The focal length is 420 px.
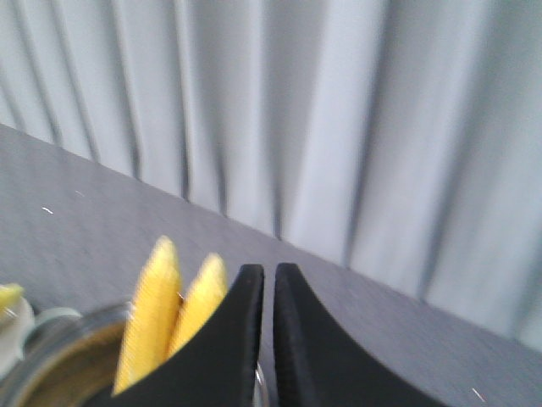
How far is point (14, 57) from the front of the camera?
934mm

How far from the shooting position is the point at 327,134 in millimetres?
615

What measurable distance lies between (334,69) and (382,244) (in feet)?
0.936

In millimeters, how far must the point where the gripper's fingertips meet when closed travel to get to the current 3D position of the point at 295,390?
57

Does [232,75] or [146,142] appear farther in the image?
[146,142]

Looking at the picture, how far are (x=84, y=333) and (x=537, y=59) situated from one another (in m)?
0.551

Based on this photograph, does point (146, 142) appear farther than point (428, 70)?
Yes

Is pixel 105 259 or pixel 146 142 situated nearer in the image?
pixel 105 259

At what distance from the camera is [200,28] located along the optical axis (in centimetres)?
63.0

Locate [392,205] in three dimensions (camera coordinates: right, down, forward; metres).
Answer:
(0.183, 0.022, 0.630)

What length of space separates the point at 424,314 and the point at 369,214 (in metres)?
0.177

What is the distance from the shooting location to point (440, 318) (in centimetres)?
64.9

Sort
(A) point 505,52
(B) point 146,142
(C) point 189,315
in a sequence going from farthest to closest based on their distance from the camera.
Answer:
(B) point 146,142 → (A) point 505,52 → (C) point 189,315

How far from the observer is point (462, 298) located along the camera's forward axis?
0.635 meters

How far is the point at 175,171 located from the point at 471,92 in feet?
1.820

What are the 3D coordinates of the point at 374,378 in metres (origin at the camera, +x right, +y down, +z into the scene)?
(0.016, 0.029, 0.066)

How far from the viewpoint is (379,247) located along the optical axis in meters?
0.674

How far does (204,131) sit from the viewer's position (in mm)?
729

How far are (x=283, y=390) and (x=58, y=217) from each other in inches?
32.25

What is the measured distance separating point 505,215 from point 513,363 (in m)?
0.213

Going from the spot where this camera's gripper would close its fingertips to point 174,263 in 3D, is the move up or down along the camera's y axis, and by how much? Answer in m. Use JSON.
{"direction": "down", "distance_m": 0.043}

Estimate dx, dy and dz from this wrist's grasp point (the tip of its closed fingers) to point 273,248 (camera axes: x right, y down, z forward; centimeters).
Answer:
(0.6, 7.6, 64.0)

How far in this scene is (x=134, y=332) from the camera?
40.7 centimetres

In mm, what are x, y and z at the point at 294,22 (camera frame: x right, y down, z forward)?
(32, -228, 571)

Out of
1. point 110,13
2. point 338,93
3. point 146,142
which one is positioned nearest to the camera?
point 338,93

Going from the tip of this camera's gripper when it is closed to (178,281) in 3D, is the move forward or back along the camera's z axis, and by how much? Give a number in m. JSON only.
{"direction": "forward", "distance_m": 0.301}

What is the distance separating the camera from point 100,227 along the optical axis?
783 millimetres
